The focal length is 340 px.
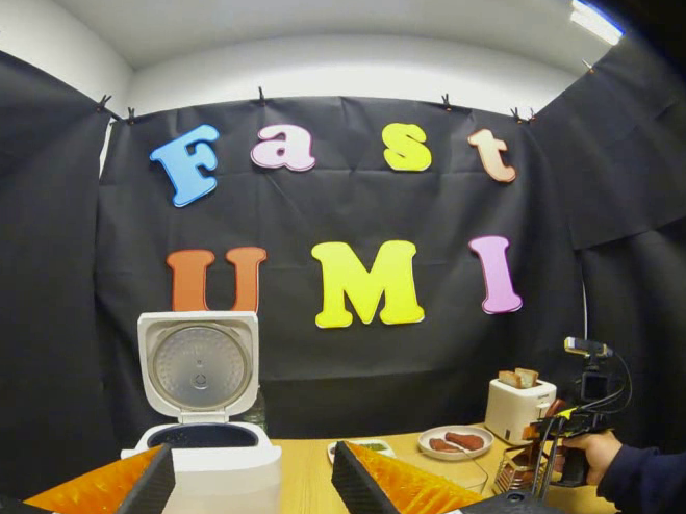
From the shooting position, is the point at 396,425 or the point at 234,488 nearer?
the point at 234,488

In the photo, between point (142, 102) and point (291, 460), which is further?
point (142, 102)

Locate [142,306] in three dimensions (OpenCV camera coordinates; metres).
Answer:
(-0.604, 0.157, 0.863)

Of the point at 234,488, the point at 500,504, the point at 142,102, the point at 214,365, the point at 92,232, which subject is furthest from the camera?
the point at 142,102

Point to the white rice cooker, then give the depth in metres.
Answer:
[219,491], 0.273 metres

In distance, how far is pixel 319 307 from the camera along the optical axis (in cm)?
96.1

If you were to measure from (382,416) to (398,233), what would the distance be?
2.091ft

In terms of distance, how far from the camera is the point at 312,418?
2.807ft

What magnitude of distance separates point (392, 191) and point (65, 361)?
3.818 feet

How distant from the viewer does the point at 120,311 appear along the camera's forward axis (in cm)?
83.7

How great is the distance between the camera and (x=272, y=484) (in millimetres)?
308

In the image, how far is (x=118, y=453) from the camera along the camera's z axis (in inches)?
26.97

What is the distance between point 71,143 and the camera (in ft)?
2.550

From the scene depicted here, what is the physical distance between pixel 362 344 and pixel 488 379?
44.1 cm

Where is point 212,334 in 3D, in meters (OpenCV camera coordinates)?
(-0.225, 0.152, 0.531)

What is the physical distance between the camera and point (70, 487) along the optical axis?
2.19 inches

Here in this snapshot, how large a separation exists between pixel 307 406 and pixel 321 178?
81.4 centimetres

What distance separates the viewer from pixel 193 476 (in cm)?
26.7
